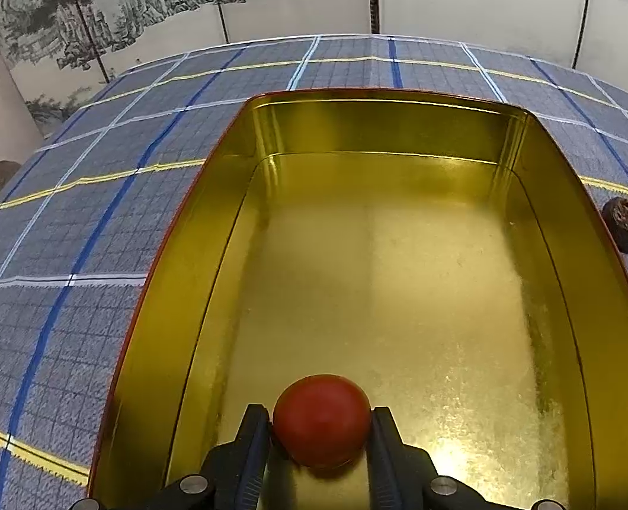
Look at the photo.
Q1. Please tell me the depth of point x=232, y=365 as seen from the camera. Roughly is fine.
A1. 0.15 metres

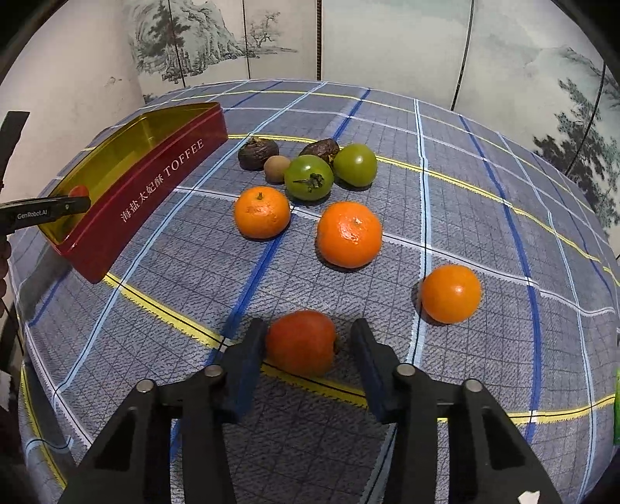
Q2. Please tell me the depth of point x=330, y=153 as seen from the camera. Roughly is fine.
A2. 0.18 metres

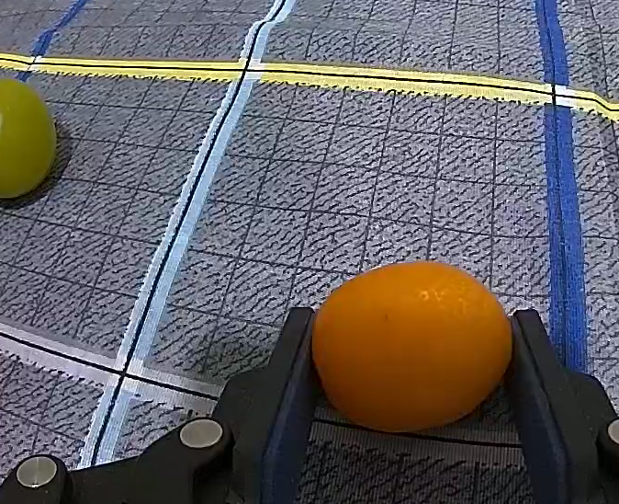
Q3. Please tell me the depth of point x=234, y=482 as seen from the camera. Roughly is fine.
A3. 0.08 metres

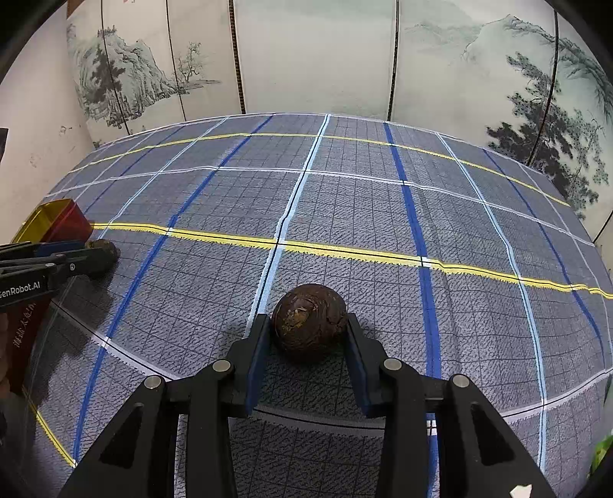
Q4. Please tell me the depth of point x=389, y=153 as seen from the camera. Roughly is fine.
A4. 0.27 metres

